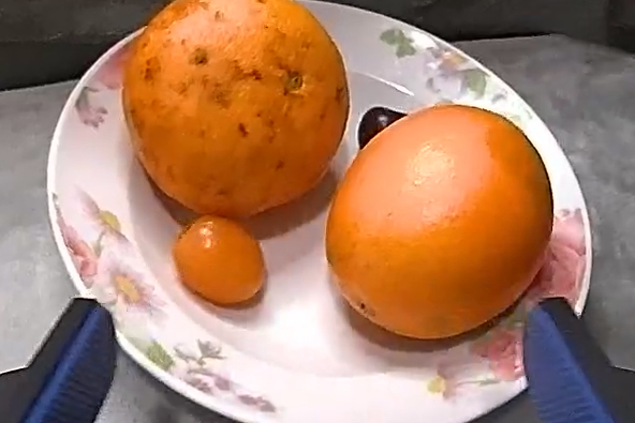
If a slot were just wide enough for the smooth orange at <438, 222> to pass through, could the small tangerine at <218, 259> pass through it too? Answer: yes
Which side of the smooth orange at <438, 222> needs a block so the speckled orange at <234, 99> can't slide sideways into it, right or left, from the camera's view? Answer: left
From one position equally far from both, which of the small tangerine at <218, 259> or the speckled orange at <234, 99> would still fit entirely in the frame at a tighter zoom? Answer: the small tangerine
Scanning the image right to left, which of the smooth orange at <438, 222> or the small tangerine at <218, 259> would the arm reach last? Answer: the small tangerine
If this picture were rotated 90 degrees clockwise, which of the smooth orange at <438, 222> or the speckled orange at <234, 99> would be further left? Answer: the smooth orange
